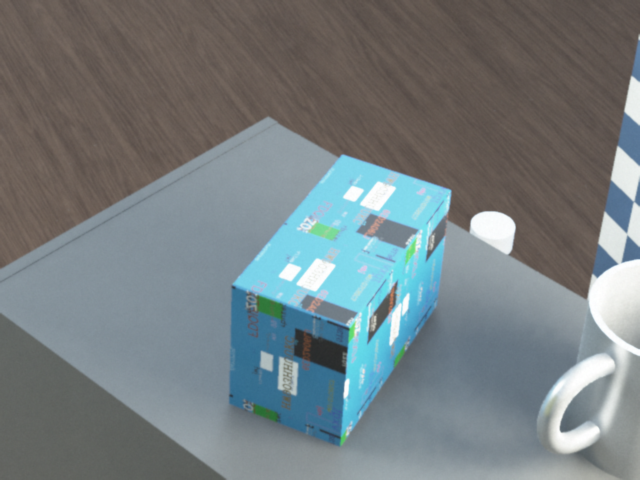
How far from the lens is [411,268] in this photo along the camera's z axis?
0.807 m

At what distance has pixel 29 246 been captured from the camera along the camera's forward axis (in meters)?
2.421

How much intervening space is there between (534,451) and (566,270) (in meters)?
1.663

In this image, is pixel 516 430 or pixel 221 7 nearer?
pixel 516 430

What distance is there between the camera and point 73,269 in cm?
88.4

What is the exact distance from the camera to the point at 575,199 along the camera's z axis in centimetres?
257.4

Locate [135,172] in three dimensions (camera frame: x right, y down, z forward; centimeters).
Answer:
(-28.3, -10.4, 257.2)

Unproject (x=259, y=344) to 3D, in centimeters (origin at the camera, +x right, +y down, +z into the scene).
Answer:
(-2.8, 4.8, 77.7)

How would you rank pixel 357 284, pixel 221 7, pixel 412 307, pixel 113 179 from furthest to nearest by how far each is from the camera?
pixel 221 7 → pixel 113 179 → pixel 412 307 → pixel 357 284

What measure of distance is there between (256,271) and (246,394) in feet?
0.219

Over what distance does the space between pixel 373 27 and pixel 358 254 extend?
218.5 cm

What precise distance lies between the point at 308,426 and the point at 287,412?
0.012 m

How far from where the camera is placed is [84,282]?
2.875 ft

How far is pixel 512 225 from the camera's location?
45.25 inches

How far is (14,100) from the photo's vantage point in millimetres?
2706

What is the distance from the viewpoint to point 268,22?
9.613 feet

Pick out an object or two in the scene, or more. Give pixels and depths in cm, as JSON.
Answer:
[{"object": "box", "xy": [336, 298], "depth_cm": 75.9}]
